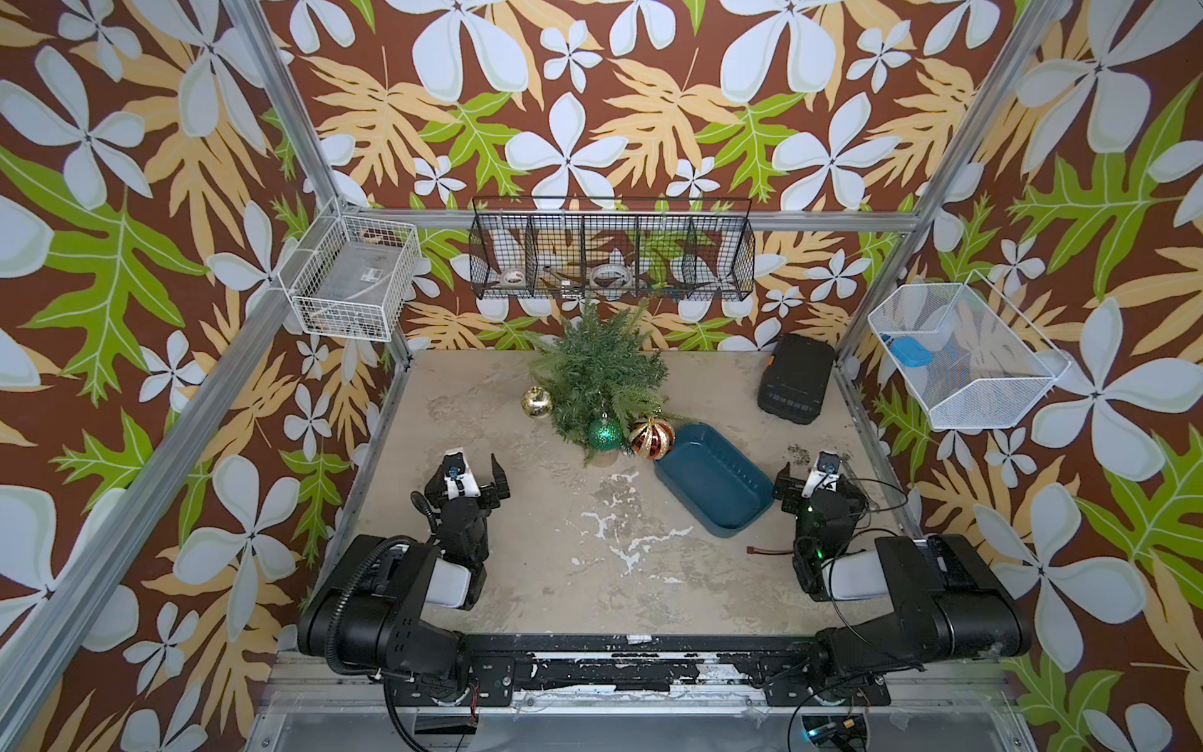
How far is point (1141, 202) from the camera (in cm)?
56.8
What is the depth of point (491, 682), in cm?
75.2
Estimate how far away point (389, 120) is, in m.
0.822
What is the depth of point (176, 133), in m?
0.598
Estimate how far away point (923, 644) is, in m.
0.459
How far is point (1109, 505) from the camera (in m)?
0.598
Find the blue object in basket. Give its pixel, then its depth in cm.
(910, 351), 87.7 cm
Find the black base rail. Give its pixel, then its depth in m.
(500, 670), 0.763 m
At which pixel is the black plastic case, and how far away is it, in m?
(796, 374), 1.150 m
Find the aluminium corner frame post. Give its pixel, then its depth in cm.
(255, 323), 70.7 cm
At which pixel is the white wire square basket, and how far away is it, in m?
(354, 276), 0.875 m
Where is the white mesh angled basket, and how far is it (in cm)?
(989, 365), 79.5 cm
